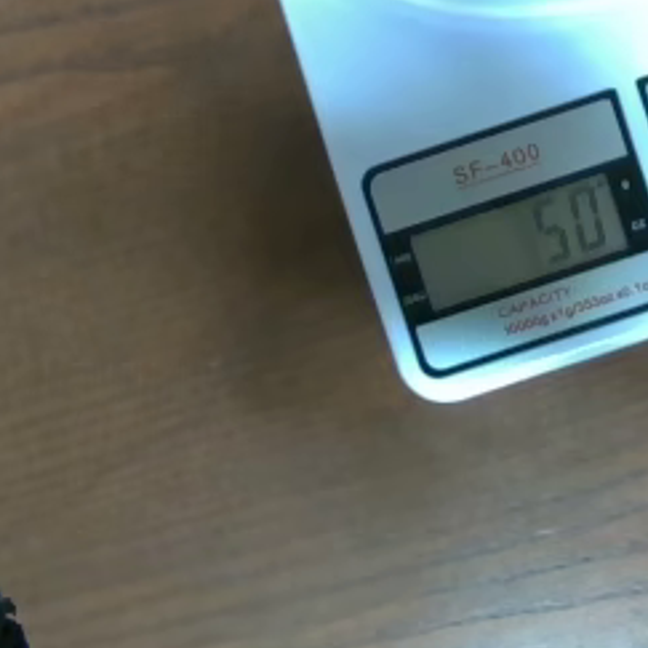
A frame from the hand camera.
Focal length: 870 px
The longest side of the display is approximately 2 in.
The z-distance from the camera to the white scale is 9 in.
